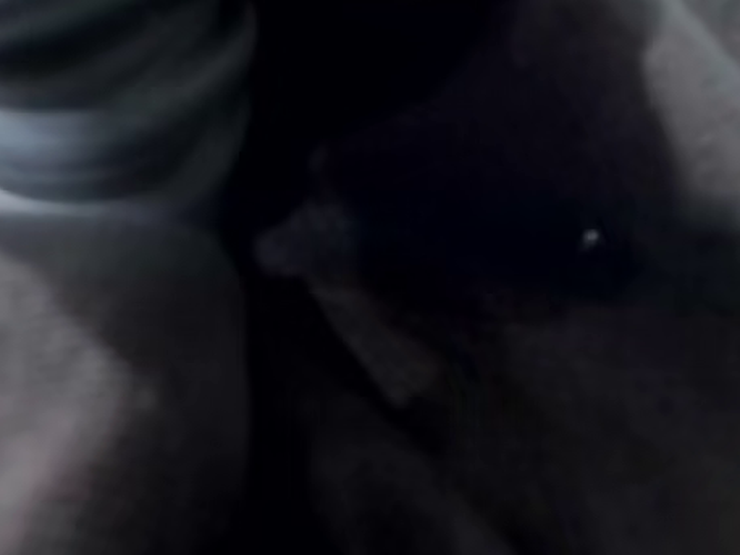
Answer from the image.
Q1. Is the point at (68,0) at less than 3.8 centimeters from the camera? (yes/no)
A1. no

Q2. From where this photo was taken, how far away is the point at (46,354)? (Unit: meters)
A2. Depth: 0.059 meters.

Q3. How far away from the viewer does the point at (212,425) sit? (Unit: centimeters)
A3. Roughly 5.9 centimeters from the viewpoint.

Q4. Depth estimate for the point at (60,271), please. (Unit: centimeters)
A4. That's 6.3 centimeters.

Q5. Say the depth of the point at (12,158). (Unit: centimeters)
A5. Somewhere near 6.0 centimeters.

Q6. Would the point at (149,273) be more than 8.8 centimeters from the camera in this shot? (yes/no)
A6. no

